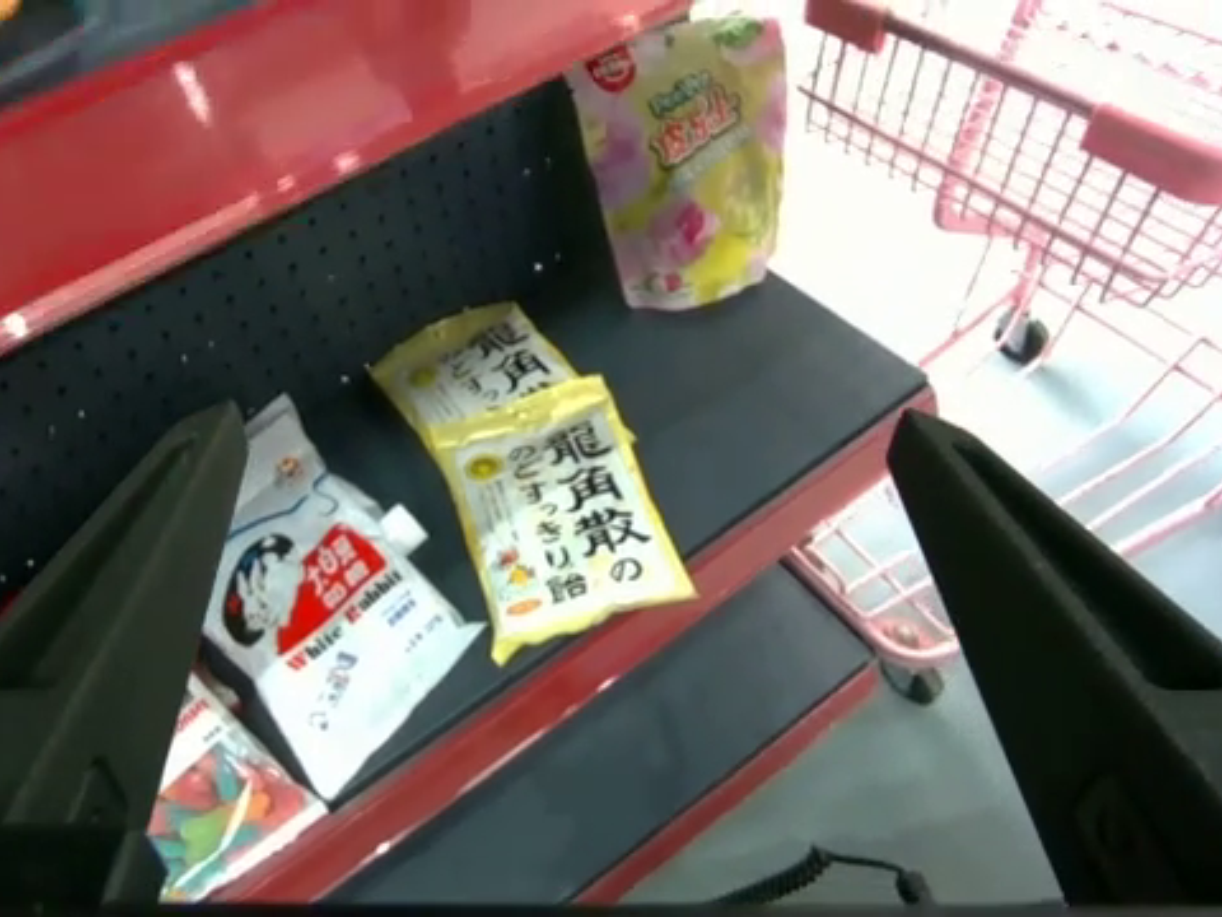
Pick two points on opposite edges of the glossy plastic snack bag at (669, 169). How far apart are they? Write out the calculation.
Real span ~ 14.9 cm
Endpoints: (597, 187), (780, 142)
Apparent span = sqrt((780 - 597)**2 + (187 - 142)**2) = 188 px
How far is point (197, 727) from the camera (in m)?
0.493
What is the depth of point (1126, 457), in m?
1.093
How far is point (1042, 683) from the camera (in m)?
0.092
